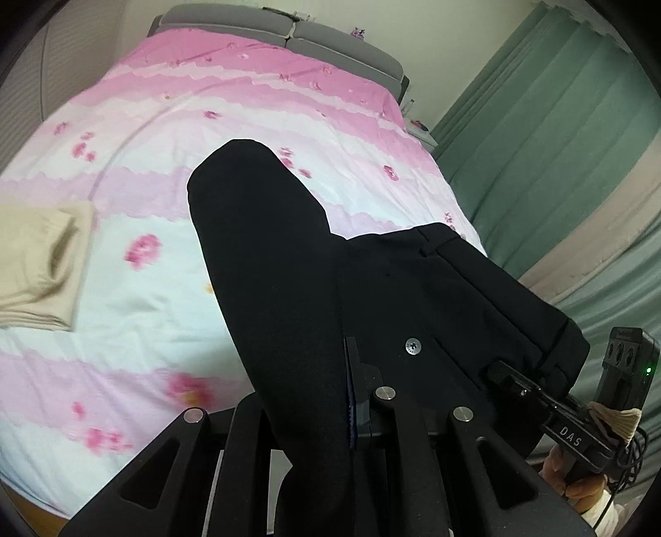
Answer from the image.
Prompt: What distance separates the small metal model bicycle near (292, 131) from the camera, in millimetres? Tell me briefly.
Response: This photo doesn't show any small metal model bicycle.

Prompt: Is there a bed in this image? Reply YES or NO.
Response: YES

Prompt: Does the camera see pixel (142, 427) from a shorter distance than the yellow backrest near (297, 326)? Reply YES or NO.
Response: This photo doesn't show any yellow backrest.

